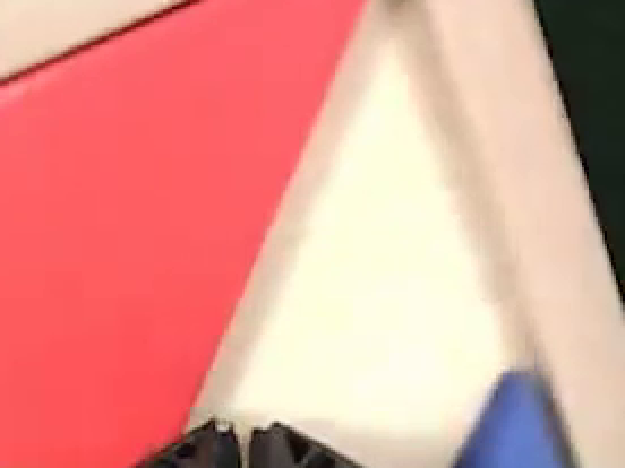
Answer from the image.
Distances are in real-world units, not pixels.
Quick check: how far is pixel (555, 324) from pixel (161, 297)?

That's roughly 48 mm.

What's the distance from my viewpoint to pixel (279, 161)?

113 mm from the camera.

Find the depth of pixel (161, 297).

Somewhere near 116 mm.

How far off is pixel (619, 340) from whoever took this picture?

I'd say 127 mm.

Find the distance between pixel (469, 234) and pixel (619, 340).

~24 mm

How far back from the lens is pixel (487, 258)?

Pixel (487, 258) sits about 124 mm away.

Distance of pixel (279, 161) relative to pixel (474, 256)?

About 28 mm.

Could you estimate how far pixel (555, 324) is from the camera?

Its depth is about 125 mm.

